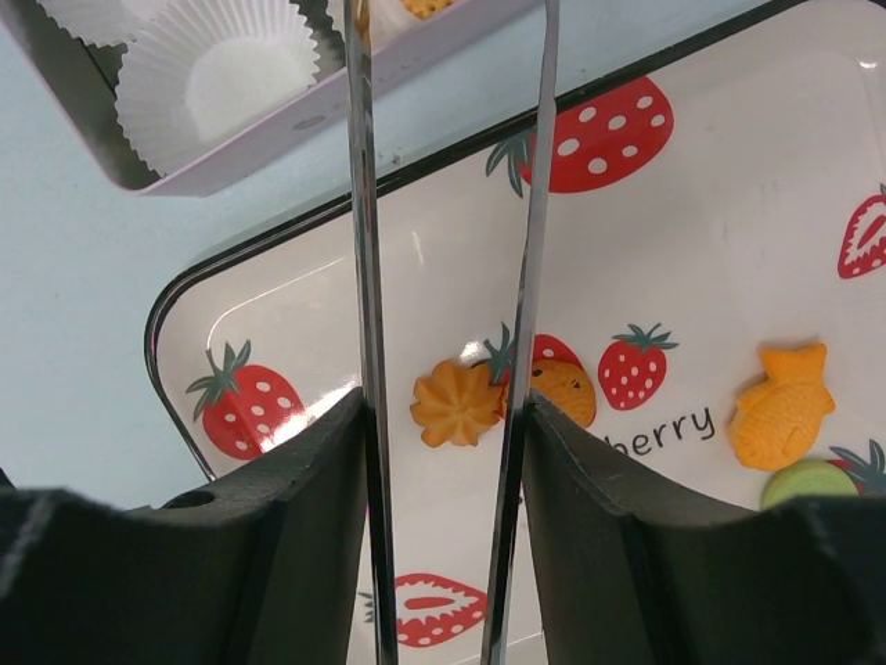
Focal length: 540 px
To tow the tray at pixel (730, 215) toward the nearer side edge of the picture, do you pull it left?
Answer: No
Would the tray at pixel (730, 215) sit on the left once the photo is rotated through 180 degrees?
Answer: Yes
